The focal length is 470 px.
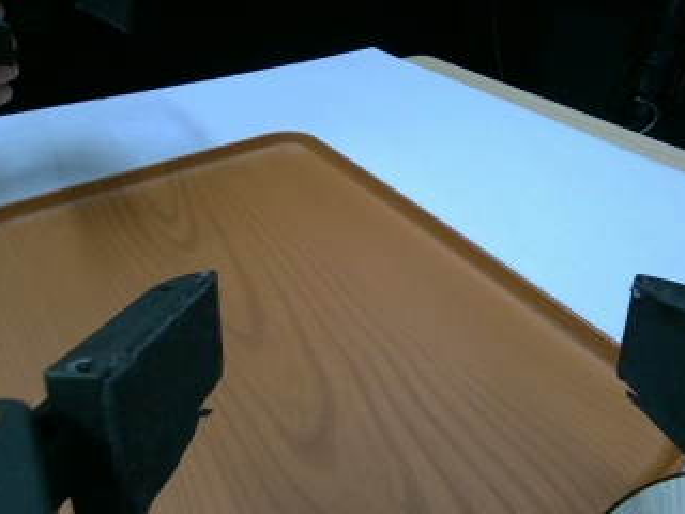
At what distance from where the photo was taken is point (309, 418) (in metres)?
0.212

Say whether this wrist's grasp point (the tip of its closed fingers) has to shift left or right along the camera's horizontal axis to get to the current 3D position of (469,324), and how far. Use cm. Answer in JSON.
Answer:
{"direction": "right", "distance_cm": 5.4}

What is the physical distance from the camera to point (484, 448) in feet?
0.642

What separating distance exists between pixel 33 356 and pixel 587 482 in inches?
10.66

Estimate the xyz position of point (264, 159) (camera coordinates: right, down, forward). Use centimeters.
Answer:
(-6.8, -8.6, 41.5)

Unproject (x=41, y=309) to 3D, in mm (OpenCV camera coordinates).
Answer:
(-172, 30, 277)

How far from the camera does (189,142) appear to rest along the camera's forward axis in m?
0.452

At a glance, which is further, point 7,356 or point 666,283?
point 7,356

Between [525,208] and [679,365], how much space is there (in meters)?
0.290

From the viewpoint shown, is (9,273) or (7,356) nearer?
(7,356)

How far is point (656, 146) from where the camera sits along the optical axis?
18.45 inches

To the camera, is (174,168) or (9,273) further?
(174,168)

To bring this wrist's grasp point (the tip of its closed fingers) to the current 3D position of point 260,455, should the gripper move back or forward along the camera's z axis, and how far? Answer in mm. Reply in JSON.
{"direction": "forward", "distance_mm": 89}

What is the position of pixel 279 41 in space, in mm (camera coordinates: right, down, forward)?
(-127, -441, 962)

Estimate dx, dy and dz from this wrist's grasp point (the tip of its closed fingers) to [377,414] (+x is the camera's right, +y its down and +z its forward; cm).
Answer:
(0.0, 6.6, 10.1)

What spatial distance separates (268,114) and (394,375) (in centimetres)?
36.1

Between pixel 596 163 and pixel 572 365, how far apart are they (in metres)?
0.246

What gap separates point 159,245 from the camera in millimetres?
322

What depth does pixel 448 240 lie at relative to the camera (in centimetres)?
30.5

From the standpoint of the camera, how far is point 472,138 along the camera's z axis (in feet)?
1.457

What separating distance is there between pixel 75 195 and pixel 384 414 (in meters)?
0.294

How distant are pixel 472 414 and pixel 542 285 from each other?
0.362 ft

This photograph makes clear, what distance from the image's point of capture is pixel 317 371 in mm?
233

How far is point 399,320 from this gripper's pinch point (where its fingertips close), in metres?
0.150

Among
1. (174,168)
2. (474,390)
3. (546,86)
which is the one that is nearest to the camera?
(474,390)

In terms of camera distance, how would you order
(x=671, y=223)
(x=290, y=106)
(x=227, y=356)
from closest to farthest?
(x=227, y=356) → (x=671, y=223) → (x=290, y=106)

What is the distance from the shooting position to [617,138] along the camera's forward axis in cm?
48.1
